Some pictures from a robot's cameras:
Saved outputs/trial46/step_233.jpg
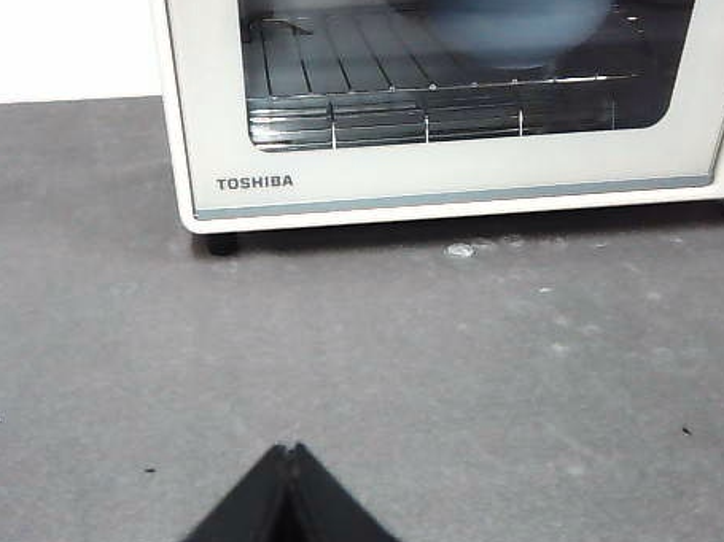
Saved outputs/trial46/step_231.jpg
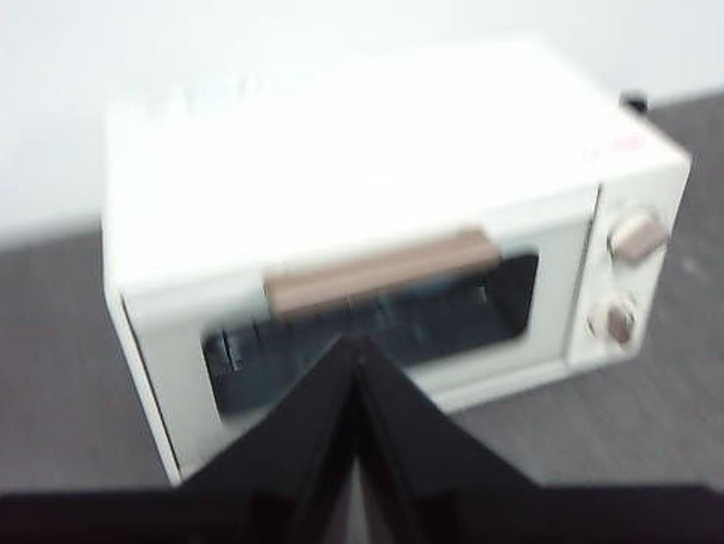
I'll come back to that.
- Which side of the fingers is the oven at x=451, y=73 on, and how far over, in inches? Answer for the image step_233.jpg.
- right by 3.2 in
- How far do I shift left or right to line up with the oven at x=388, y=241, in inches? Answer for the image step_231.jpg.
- right by 0.7 in
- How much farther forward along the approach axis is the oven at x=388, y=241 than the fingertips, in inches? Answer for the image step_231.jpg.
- 10.2 in
